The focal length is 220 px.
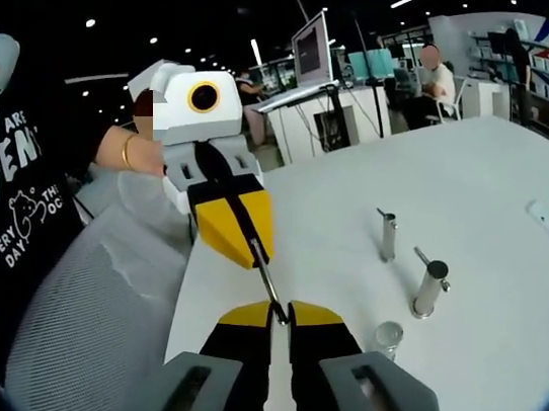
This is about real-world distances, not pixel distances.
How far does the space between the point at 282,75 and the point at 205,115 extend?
466.1cm

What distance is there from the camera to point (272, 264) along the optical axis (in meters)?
0.281

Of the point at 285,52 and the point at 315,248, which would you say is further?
the point at 285,52

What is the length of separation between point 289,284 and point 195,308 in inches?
5.01

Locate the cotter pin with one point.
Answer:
(266, 283)

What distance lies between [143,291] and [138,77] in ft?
15.980

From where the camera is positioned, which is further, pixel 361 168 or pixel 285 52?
pixel 285 52

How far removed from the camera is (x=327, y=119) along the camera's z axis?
2372mm

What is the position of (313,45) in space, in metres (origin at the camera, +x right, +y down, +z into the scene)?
(0.136, -0.544, 0.573)

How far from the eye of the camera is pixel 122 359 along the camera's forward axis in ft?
0.544

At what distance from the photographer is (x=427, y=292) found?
133 mm

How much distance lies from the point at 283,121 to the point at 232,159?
1.748 m

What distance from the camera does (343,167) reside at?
0.454 metres

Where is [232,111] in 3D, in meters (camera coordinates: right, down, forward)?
(-0.037, -0.083, 0.175)

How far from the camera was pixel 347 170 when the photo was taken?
1.440 feet

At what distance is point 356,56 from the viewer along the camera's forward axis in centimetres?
137.7

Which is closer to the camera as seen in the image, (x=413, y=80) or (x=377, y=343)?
(x=377, y=343)

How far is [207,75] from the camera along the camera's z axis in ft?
0.476
